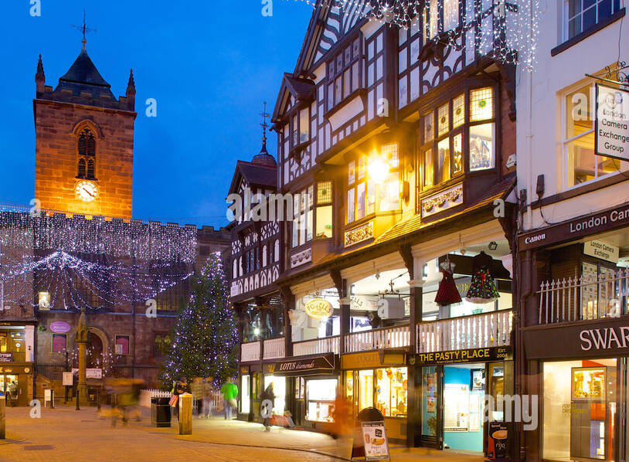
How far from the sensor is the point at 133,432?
2613cm

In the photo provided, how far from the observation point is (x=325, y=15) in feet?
95.7

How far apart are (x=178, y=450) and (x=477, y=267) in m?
8.58

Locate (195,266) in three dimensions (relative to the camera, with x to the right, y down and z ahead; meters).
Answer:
(-9.52, 2.86, 63.14)

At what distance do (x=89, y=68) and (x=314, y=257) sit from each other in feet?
163

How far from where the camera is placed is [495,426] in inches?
702

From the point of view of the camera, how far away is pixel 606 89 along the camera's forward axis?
1495 cm

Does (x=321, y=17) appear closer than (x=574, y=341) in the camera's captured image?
No

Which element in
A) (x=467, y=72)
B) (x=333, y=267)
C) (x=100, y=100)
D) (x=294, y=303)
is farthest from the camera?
(x=100, y=100)

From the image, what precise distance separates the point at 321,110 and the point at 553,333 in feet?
48.9

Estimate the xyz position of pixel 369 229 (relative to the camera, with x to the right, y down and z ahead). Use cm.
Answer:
(167, -6, 2439)

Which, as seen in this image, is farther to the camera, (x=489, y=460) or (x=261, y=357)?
(x=261, y=357)

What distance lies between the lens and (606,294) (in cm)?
1620

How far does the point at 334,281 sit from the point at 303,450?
25.8ft

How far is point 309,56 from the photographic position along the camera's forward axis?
30.8 m

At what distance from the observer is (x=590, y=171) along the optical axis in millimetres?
16869

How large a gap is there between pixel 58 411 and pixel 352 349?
26.2 metres

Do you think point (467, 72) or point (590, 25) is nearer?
point (590, 25)

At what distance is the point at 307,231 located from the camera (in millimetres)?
30040

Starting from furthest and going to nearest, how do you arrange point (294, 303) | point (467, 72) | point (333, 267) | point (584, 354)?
point (294, 303) → point (333, 267) → point (467, 72) → point (584, 354)

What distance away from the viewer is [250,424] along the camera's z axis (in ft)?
104

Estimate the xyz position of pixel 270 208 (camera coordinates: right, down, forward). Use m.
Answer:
(-1.87, -0.97, 33.97)

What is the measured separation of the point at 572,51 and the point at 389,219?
8122mm
